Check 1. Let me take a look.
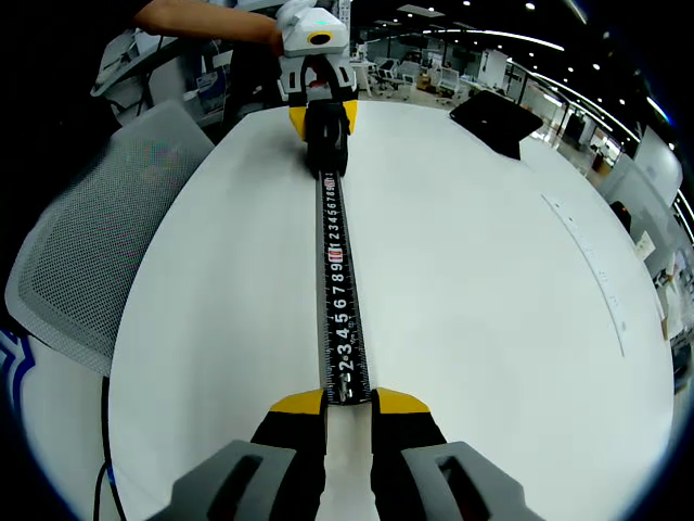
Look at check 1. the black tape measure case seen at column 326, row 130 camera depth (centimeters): 20.8
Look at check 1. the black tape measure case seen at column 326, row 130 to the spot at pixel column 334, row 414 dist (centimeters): 25.2
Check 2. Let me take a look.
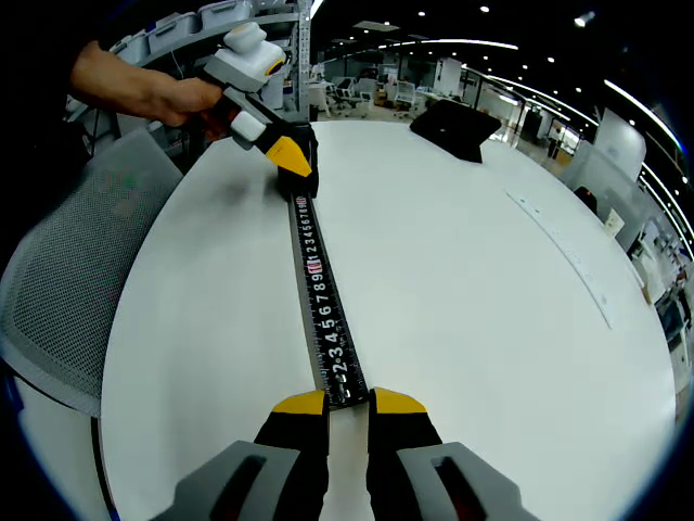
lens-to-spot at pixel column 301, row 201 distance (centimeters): 23.0
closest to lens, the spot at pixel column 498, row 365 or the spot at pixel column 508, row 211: spot at pixel column 498, row 365
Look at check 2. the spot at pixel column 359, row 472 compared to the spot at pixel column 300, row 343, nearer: spot at pixel column 359, row 472
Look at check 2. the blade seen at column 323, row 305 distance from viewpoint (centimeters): 15.0
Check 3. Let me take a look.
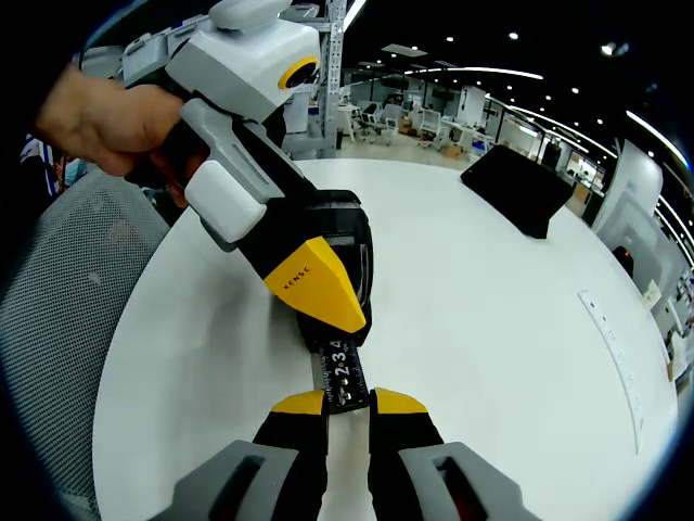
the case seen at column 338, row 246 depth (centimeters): 11.2
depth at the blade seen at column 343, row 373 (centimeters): 11.7
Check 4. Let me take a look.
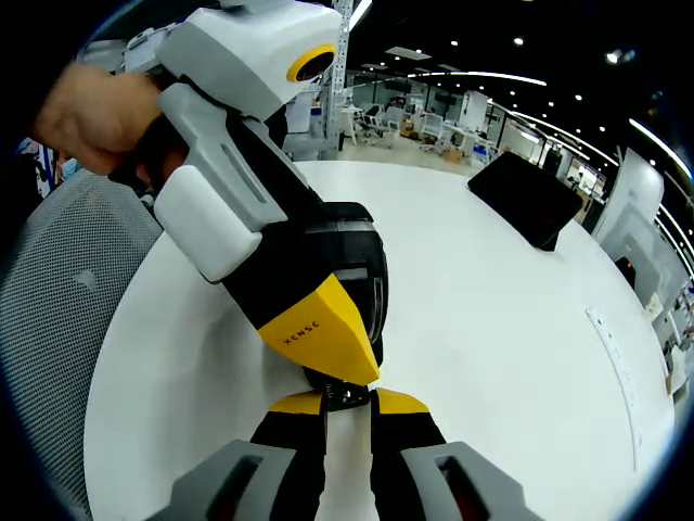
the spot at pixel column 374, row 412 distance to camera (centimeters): 8.6
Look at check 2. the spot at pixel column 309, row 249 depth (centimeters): 18.7
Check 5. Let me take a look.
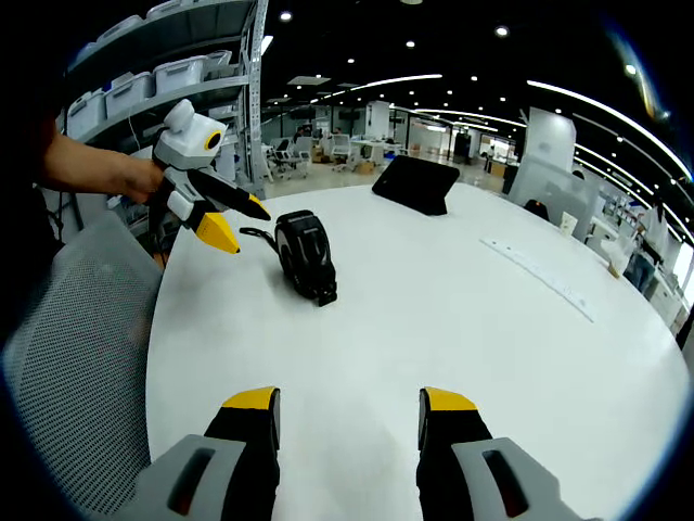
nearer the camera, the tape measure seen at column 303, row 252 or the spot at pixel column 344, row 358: spot at pixel column 344, row 358
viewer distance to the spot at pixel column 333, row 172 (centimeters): 389.6
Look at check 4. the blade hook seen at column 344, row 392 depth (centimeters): 11.7
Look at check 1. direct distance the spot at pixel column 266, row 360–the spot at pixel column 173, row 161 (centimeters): 36.5
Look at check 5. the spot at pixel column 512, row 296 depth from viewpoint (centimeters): 27.7
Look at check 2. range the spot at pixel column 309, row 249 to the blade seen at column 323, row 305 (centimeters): 5.8
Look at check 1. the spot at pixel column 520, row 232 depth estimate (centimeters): 21.5
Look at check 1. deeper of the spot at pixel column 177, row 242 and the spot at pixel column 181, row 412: spot at pixel column 177, row 242
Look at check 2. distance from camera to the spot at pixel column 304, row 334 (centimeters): 15.2
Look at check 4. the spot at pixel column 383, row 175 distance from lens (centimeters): 40.9
